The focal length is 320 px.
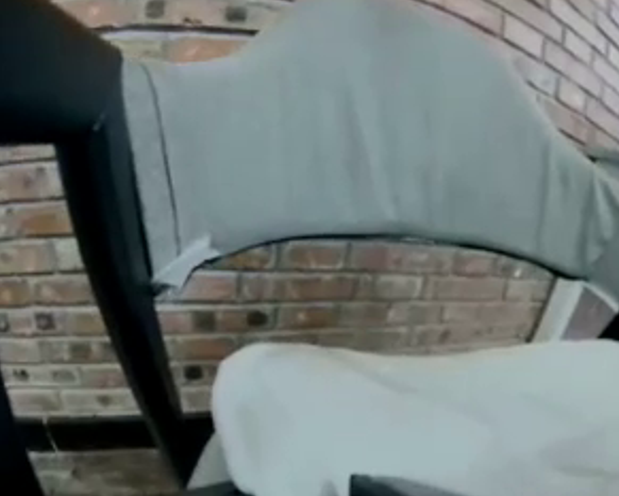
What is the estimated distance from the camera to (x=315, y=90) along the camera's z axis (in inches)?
11.11

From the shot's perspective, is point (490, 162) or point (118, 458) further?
point (118, 458)

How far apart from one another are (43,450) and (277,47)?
0.86 m

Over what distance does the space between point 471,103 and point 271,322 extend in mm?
455

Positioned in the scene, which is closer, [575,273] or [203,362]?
[575,273]

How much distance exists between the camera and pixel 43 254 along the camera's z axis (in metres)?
0.43

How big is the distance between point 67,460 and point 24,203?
553mm

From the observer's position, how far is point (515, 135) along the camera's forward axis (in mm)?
342

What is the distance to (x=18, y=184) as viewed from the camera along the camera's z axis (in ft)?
1.29

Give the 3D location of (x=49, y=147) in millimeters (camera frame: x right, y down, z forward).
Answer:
(-371, -165, 399)

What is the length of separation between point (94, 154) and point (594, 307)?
1291 mm

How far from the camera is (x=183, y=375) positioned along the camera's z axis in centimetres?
55.6

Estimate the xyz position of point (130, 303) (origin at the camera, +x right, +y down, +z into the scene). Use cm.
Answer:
(-8.0, 2.2, 13.0)

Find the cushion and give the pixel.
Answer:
(534, 431)

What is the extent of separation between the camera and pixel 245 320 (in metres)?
0.56

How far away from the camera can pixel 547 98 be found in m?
0.60

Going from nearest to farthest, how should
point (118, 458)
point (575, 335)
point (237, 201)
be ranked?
point (237, 201) → point (118, 458) → point (575, 335)

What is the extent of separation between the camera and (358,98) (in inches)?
12.16
